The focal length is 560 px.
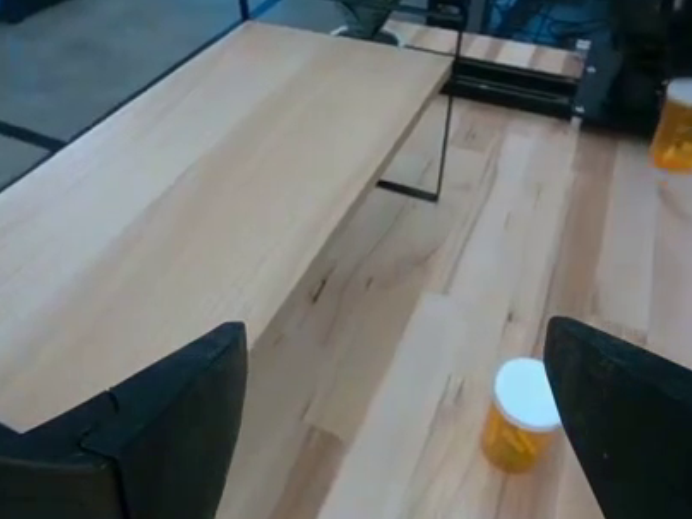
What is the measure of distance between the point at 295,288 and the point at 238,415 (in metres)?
0.175

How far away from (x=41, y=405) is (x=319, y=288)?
266 millimetres

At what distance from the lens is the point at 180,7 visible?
3.001 metres

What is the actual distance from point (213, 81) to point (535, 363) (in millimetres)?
306

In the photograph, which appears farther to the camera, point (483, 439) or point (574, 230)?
point (574, 230)

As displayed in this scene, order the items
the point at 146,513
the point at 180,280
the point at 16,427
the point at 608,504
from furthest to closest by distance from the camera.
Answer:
1. the point at 180,280
2. the point at 16,427
3. the point at 608,504
4. the point at 146,513

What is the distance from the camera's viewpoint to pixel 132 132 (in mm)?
370

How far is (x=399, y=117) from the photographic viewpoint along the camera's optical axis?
38.4 cm

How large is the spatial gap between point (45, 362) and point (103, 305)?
0.036 metres

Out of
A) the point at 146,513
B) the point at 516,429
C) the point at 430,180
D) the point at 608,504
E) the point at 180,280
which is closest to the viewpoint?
the point at 146,513

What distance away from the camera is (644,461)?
7.7cm

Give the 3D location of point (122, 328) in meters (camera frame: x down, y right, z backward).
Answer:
(0.031, -0.103, -0.254)

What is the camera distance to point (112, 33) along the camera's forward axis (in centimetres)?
277.4

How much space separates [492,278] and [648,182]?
0.230 metres

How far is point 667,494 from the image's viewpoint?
0.073 meters

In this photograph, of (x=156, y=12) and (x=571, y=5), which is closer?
(x=571, y=5)

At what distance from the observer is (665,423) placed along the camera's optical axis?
7.3cm

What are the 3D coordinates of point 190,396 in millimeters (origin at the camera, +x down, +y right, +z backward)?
(19, -21, -77)

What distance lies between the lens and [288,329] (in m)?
0.438

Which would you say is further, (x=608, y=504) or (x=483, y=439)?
(x=483, y=439)

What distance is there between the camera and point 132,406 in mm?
70

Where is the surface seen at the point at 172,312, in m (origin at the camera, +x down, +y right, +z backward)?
(0.025, -0.082, -0.260)

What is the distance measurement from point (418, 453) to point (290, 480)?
0.085m
